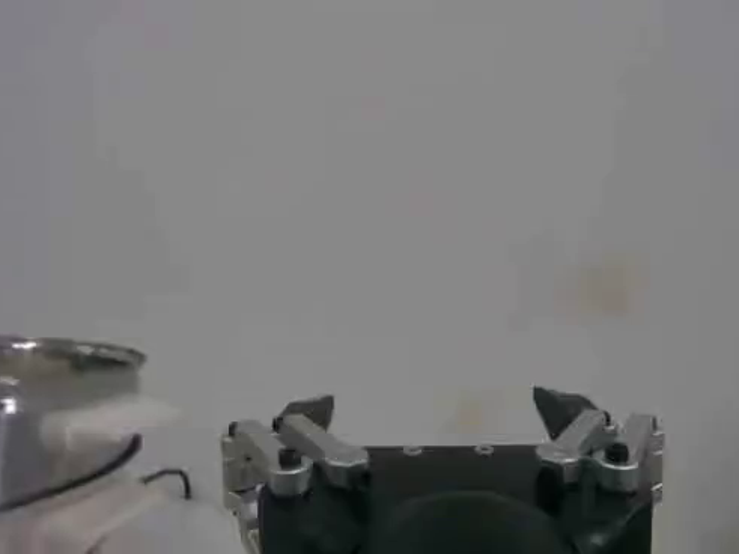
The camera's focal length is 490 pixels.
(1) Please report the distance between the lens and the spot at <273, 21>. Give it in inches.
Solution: 26.4
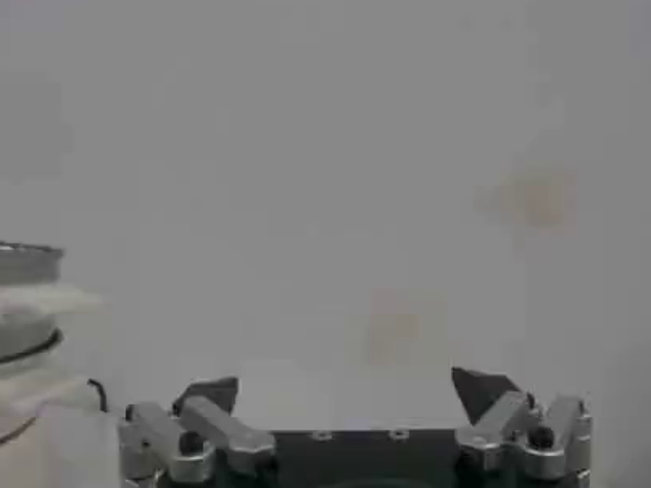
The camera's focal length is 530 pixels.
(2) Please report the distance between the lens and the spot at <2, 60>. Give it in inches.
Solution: 27.8
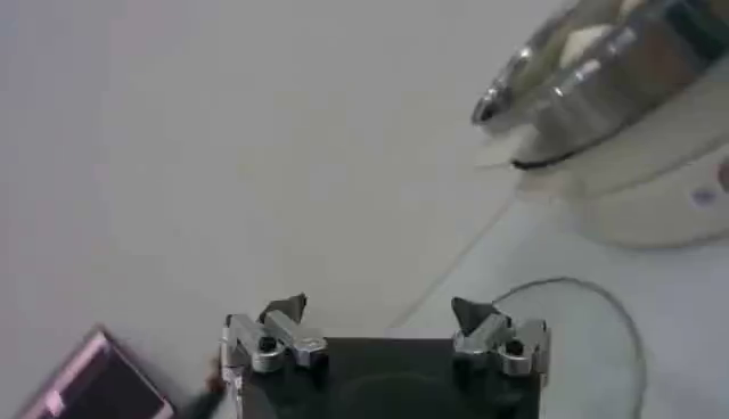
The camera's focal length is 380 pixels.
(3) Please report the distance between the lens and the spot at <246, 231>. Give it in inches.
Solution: 28.5
